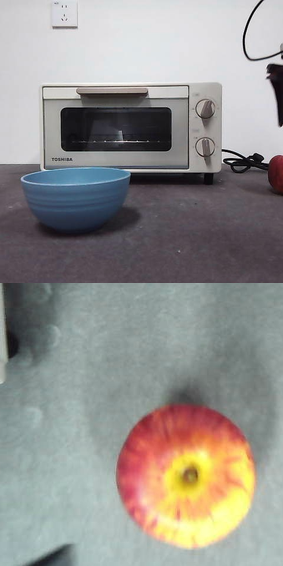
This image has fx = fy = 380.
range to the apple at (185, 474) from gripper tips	2in
